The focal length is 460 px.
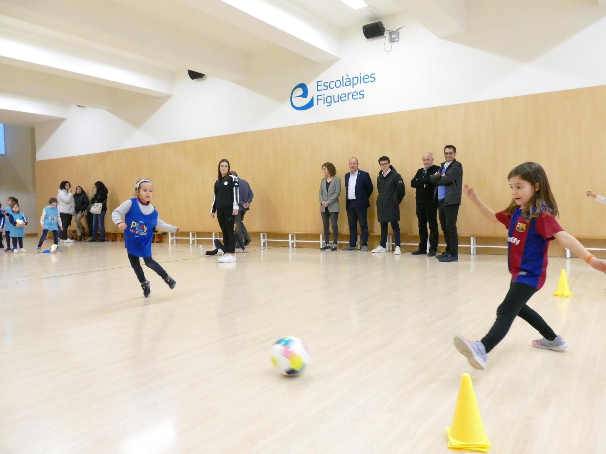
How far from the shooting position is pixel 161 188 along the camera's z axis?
12539mm

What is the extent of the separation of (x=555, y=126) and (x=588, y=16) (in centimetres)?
165

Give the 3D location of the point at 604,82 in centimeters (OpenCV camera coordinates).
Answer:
(450, -215, 679)

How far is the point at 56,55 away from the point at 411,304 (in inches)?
363

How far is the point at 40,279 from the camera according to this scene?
19.9 ft

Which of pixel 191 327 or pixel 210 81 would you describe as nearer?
pixel 191 327

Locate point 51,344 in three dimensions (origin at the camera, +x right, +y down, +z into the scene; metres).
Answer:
(-1.67, 0.78, 3.10)

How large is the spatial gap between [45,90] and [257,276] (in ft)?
31.9

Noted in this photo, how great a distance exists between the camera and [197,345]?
299 cm

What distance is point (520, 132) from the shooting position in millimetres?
7443

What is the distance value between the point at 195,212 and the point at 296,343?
32.4 ft

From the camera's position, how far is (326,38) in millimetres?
8938

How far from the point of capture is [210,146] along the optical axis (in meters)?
11.4

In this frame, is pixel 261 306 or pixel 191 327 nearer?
pixel 191 327

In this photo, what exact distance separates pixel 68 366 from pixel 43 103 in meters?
13.9

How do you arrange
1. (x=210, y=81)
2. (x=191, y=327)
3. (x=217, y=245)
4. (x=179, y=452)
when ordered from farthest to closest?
(x=210, y=81)
(x=217, y=245)
(x=191, y=327)
(x=179, y=452)

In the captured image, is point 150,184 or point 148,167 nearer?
point 150,184

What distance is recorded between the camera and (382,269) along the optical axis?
6.26 meters

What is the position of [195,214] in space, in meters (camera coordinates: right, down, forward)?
(-2.76, -0.31, 11.86)

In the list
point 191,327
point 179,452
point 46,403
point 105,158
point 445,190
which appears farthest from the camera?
point 105,158

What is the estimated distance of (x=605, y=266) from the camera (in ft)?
7.52

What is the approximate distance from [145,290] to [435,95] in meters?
6.10

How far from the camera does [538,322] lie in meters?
2.70
